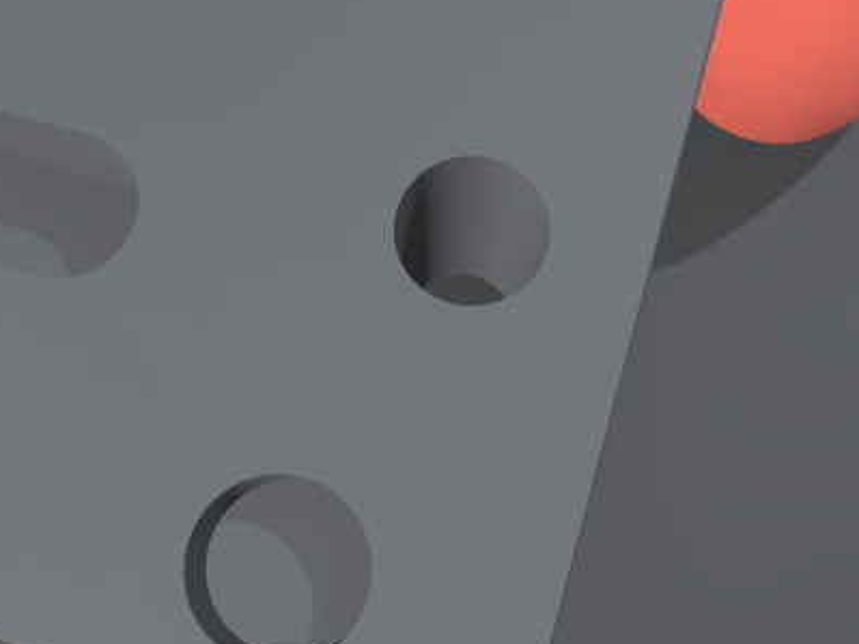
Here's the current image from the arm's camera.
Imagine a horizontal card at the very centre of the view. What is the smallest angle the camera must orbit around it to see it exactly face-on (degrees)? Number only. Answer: 12
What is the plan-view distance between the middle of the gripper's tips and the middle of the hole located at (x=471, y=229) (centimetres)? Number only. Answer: 7
